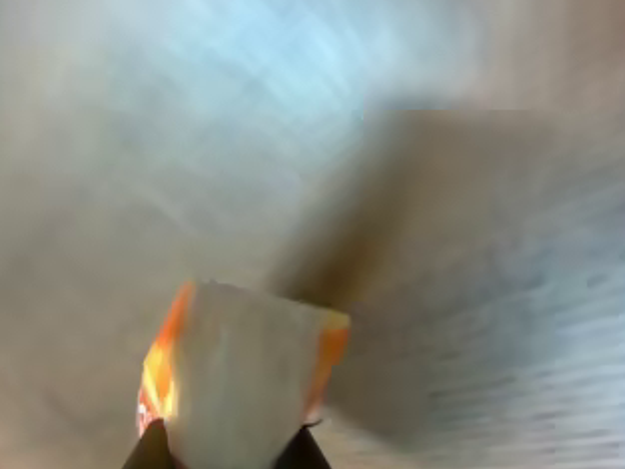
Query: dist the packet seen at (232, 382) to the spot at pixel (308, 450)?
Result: The distance of the packet seen at (232, 382) from the spot at pixel (308, 450) is about 1.3 centimetres.
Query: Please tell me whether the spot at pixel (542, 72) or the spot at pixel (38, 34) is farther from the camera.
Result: As for the spot at pixel (542, 72) and the spot at pixel (38, 34), the farther away is the spot at pixel (38, 34).
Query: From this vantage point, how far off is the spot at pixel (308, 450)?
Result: The spot at pixel (308, 450) is at a depth of 8.2 centimetres.
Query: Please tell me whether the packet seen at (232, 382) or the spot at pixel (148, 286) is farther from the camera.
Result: Comparing how far the packet seen at (232, 382) and the spot at pixel (148, 286) are from the camera, the farther is the spot at pixel (148, 286).
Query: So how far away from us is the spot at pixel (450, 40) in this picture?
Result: From the look of it, the spot at pixel (450, 40) is 8.8 centimetres from the camera.
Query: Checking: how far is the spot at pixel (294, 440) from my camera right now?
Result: Seen from the camera, the spot at pixel (294, 440) lies at a depth of 8.4 centimetres.
